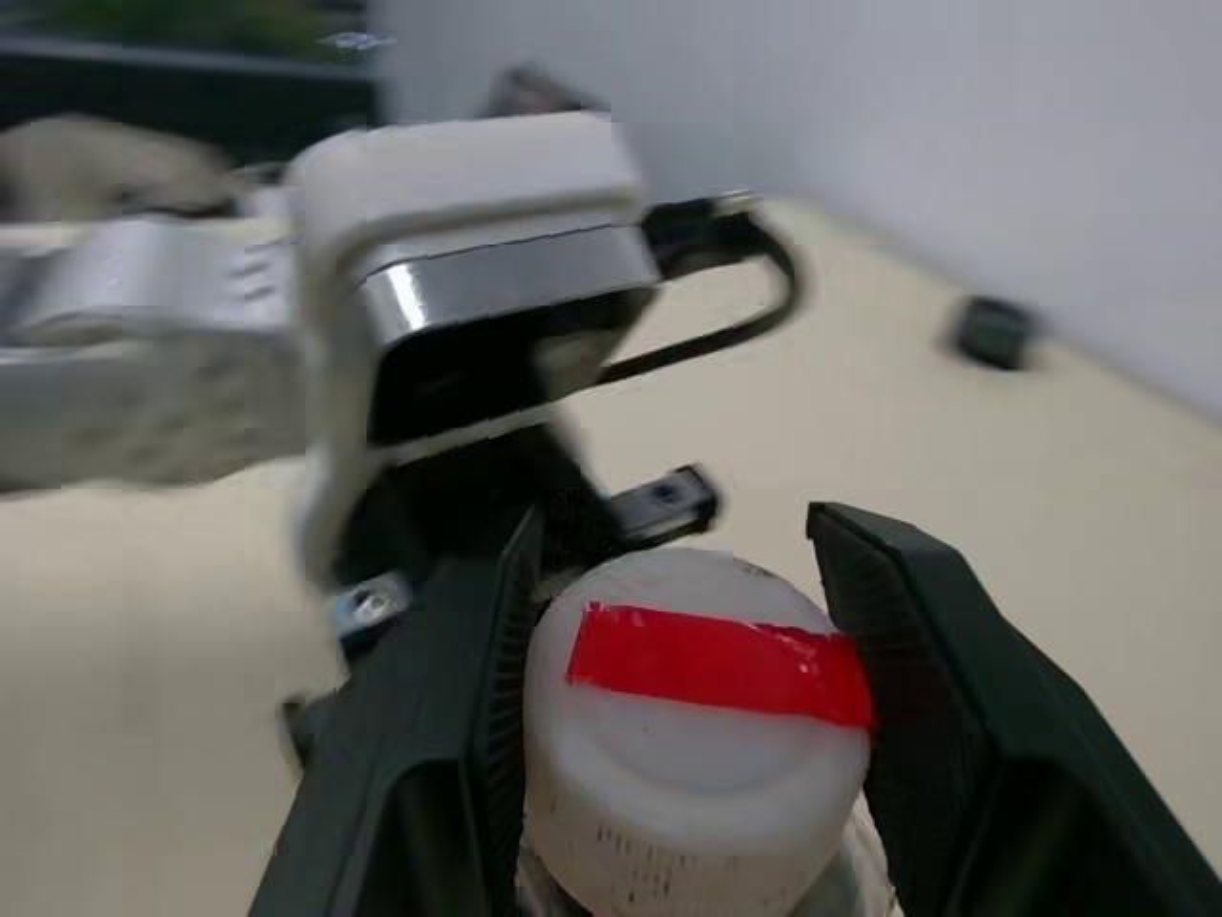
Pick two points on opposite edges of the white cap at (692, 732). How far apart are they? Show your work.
Actual size ≈ 3.6 cm
Opposite edges: (526, 732), (871, 732)
Size in pixels = 871 - 526 = 345 px
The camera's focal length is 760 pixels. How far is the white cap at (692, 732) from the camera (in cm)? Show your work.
Distance from the camera = focal length * actual size / size in pixels = 760 * 3.6 / 345 = 7.9 cm
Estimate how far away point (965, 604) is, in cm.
7.2
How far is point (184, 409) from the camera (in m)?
0.162
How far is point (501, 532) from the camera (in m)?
0.089
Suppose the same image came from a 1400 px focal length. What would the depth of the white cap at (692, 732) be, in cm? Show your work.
Distance from the camera = focal length * actual size / size in pixels = 1400 * 3.6 / 345 = 14.6 cm
